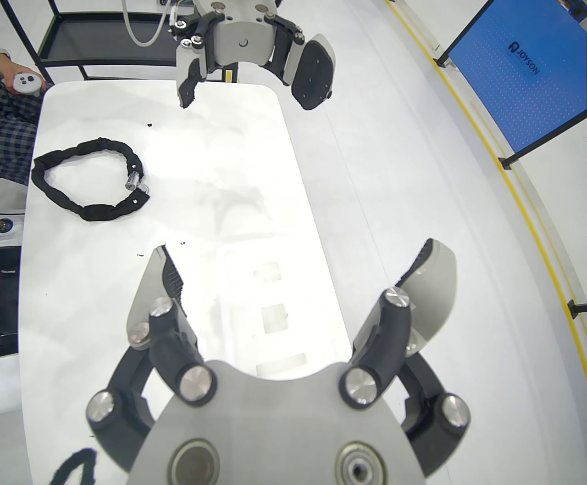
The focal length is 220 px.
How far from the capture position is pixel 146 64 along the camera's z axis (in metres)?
0.806

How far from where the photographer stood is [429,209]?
4.889 feet

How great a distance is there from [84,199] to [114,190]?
0.058 metres

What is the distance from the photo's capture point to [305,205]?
0.547 m

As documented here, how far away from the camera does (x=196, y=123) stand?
54.7 cm

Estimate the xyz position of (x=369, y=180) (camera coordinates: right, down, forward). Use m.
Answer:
(0.558, -0.362, 1.440)

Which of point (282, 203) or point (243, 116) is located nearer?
point (282, 203)

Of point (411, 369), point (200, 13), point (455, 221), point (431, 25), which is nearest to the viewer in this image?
point (411, 369)

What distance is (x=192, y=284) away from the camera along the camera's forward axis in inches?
16.83

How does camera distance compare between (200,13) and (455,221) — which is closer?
(200,13)

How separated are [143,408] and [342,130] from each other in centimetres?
171.7

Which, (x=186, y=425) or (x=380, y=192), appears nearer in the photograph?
(x=186, y=425)

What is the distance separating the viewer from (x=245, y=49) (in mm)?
195

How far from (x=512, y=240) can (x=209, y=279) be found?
2333 mm

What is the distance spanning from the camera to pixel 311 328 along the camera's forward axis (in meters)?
0.426

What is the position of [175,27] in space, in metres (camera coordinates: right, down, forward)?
(-0.091, -0.173, 0.169)

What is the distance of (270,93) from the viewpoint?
0.641 m

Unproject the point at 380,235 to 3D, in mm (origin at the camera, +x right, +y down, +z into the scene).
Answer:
(577, 5, 1320)

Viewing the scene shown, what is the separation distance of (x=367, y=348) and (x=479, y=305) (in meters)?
1.835

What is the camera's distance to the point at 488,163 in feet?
6.096

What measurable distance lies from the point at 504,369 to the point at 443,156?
5.177 ft

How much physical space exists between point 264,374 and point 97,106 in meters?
0.699

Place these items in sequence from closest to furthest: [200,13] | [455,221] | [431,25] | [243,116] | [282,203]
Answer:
[200,13] → [282,203] → [243,116] → [455,221] → [431,25]
